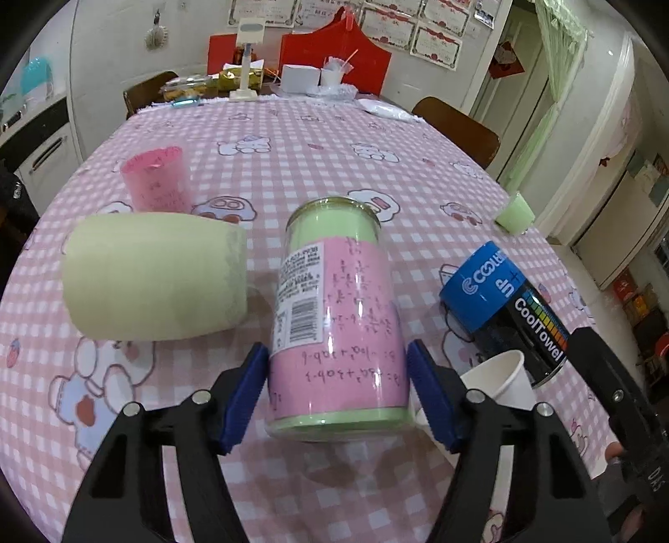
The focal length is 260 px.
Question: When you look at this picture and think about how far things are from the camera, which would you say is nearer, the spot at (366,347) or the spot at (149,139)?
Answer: the spot at (366,347)

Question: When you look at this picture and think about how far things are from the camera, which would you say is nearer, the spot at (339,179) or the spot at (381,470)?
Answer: the spot at (381,470)

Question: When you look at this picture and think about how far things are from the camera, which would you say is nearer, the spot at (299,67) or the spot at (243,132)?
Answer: the spot at (243,132)

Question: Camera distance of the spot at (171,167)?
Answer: 6.3 in

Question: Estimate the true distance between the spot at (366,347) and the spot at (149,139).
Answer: 18.6 in

